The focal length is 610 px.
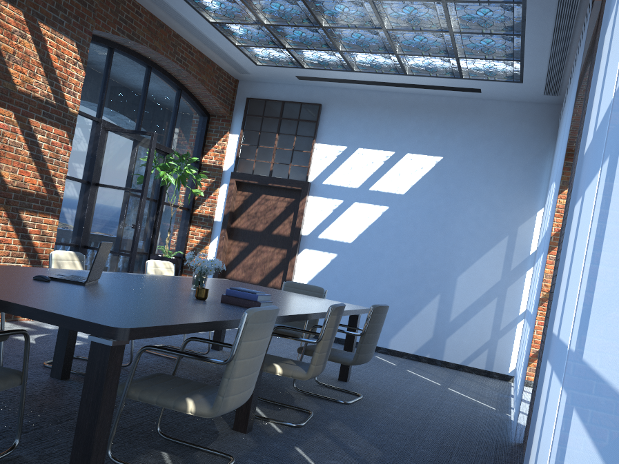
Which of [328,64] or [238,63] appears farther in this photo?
[238,63]

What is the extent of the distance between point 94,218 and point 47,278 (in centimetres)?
467

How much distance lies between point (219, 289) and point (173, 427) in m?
1.64

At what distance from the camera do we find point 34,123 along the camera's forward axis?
638 centimetres

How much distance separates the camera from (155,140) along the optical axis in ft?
25.7

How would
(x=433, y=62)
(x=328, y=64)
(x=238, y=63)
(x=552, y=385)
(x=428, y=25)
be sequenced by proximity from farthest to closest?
(x=238, y=63)
(x=328, y=64)
(x=433, y=62)
(x=428, y=25)
(x=552, y=385)

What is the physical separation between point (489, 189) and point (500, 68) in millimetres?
1847

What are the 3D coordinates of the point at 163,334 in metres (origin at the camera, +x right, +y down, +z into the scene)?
(-0.64, 0.45, 2.66)

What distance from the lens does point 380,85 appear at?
30.8 ft

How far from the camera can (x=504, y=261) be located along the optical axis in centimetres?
883

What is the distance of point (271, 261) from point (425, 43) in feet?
14.0

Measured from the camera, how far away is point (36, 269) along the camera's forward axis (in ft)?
13.6

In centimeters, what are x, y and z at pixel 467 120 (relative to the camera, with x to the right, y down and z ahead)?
(235, -165, 921)

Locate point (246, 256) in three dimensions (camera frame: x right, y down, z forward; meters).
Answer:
(-1.06, 0.42, 10.18)

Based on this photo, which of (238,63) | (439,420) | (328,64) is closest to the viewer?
(439,420)

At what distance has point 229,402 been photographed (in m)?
3.03

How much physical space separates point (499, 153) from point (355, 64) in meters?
2.46

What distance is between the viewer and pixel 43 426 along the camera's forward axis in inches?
135

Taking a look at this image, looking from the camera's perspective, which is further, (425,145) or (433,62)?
(425,145)

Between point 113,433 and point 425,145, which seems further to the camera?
point 425,145

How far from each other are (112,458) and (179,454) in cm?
43

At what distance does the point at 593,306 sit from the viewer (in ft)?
5.34

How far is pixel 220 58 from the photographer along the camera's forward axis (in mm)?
9424
